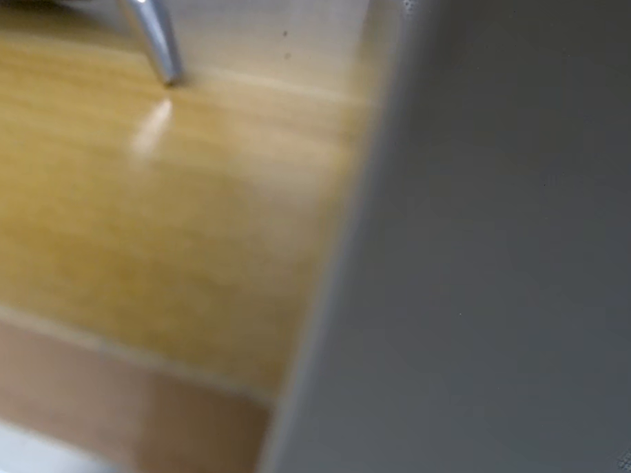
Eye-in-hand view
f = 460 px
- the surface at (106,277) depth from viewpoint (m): 0.046
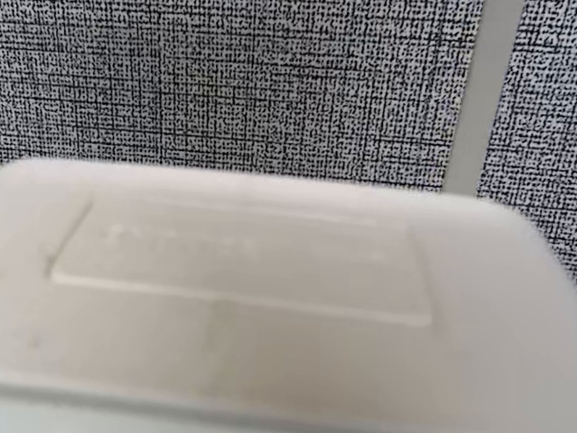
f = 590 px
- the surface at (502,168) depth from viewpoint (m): 0.434
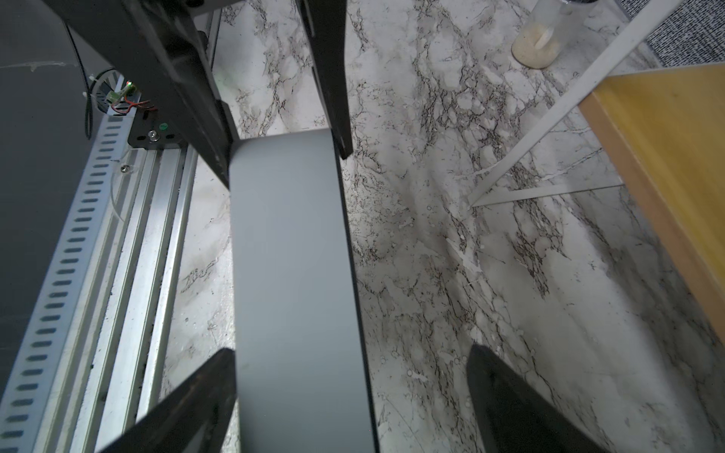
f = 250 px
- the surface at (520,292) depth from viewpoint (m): 0.276
